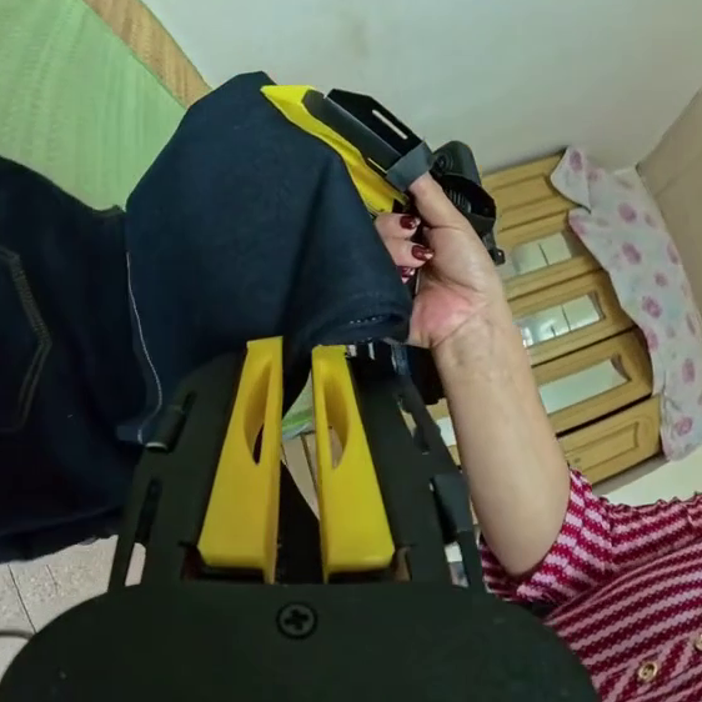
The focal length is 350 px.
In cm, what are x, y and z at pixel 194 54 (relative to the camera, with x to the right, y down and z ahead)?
(-37.2, -77.6, 65.3)

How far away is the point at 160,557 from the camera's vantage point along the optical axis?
0.055m

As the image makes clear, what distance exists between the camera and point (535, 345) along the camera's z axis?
63.06 inches

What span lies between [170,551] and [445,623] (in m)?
0.053

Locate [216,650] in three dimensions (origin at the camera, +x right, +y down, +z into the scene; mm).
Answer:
(-19, 46, 39)

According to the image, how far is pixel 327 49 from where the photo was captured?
0.776 metres

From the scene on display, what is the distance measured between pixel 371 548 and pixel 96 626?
0.053 metres

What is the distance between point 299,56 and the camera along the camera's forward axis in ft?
2.541

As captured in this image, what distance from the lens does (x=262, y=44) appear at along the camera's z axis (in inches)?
27.62

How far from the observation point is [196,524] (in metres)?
0.062

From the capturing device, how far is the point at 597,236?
150.2 centimetres

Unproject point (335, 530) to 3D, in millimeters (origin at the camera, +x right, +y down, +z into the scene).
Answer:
(-2, 37, 67)

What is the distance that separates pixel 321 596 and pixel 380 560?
0.055ft

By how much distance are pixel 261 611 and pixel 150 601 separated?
0.063ft

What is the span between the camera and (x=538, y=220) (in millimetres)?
1582

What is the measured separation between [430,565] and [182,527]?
51 mm

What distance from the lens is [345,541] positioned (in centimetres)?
6.5
